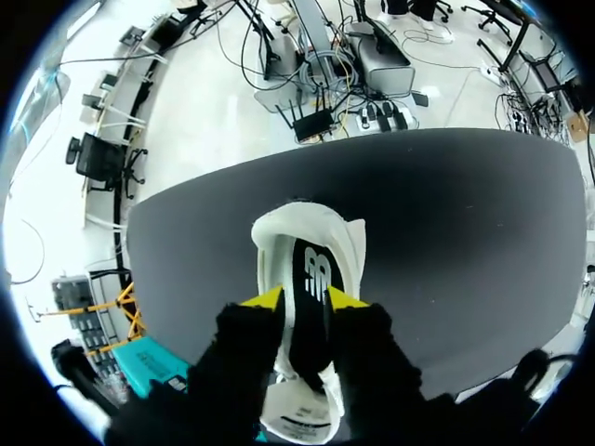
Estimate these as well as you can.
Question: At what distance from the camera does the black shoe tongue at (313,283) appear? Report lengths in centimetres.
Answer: Depth: 17.5 cm.

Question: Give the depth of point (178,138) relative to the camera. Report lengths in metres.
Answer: Around 1.497 m.

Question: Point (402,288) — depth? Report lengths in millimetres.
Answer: Estimated at 190 mm.

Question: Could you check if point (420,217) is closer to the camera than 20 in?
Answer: yes

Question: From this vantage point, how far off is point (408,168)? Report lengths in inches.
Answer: 7.6 in or so.

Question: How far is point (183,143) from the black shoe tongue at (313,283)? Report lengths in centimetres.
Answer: 183.6 cm or so.

